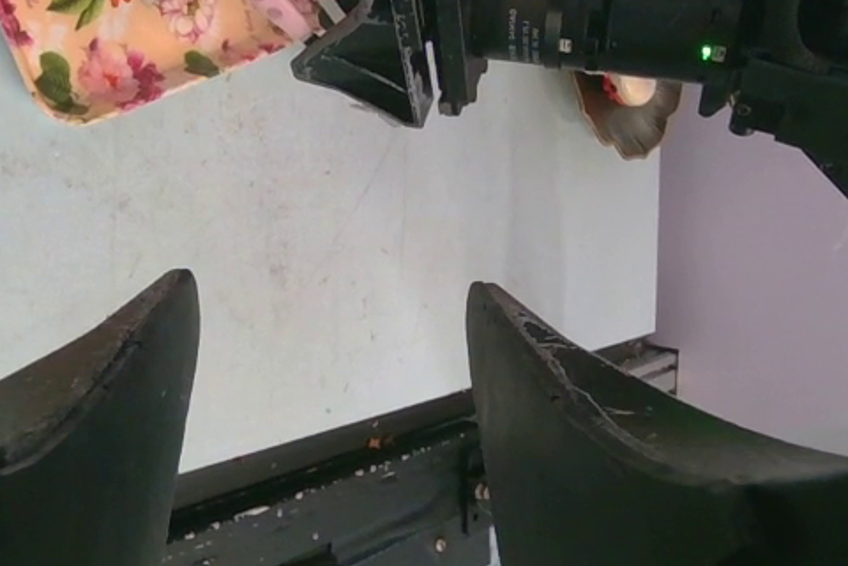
Which direction must the floral tray at 108,52 be moved, horizontally, to be centred in the photograph?
right

Would 21 inches of travel straight ahead put the fingertips further forward than the floral tray at 108,52? Write 1 for yes and 0 for no.
1

